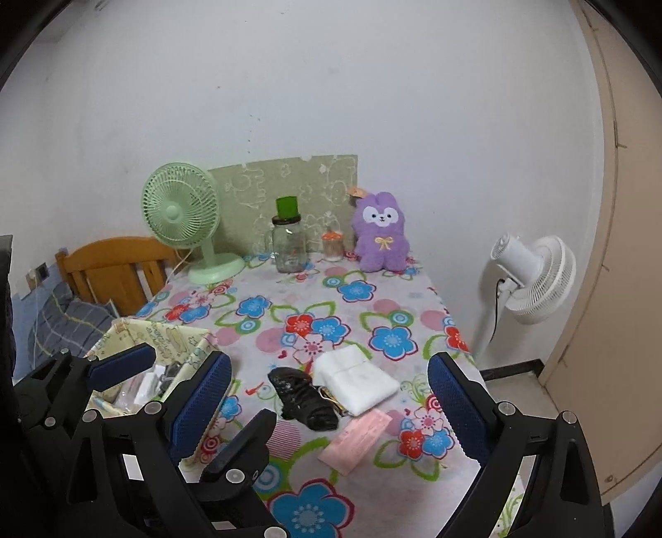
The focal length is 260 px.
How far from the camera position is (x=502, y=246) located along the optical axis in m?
0.596

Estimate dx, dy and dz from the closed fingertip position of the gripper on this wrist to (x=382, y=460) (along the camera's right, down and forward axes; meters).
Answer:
(0.058, 0.160, 0.100)

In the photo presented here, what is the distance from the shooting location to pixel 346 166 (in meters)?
0.656

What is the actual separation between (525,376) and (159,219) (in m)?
1.740

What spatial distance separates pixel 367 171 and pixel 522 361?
1.225m

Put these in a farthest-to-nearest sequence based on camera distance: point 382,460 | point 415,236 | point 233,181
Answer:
point 415,236 > point 233,181 > point 382,460

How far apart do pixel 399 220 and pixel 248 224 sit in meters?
0.444

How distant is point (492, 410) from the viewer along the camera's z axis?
0.215 ft

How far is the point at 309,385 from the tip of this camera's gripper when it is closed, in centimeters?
20.0

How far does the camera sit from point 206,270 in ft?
2.145

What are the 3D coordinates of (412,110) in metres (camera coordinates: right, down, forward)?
(0.233, -0.482, 0.562)

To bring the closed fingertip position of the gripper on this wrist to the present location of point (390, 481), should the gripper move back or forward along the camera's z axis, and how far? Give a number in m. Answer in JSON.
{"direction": "forward", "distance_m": 0.076}

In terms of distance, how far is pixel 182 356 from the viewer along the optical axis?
12.48 inches

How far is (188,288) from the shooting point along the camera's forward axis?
2.013 feet

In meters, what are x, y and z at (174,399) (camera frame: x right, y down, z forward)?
(-0.056, 0.042, 0.073)

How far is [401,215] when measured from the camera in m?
0.641

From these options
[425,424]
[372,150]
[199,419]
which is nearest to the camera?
[199,419]

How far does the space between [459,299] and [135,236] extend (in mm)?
1236

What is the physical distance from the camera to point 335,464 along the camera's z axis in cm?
22.7

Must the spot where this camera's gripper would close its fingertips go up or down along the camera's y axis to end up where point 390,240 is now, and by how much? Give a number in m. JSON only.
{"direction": "up", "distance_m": 0.144}

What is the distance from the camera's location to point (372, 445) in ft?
0.817

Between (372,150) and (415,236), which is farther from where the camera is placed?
(415,236)

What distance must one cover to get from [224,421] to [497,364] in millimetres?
1257

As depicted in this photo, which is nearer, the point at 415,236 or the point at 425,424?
the point at 425,424

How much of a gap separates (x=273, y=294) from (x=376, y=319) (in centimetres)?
23.7

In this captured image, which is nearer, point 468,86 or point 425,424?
point 425,424

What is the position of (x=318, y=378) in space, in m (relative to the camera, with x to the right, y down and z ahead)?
(-0.012, 0.113, 0.290)
